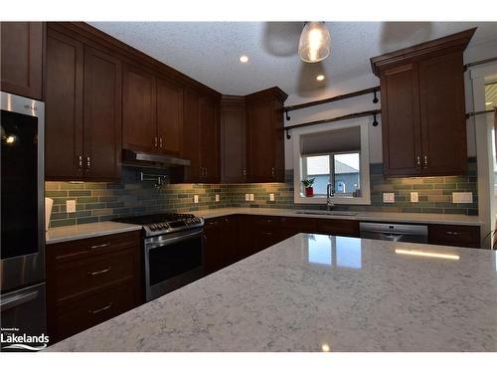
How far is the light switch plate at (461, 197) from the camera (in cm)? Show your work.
Edge pixels: (451, 197), (473, 197)
Actual span: about 21.5 cm
Span in pixels = 473 - 451 = 22 px
Focal length: about 240 px
Distance = focal length * actual span / span in pixels = 240 * 21.5 / 22 = 234.5 cm
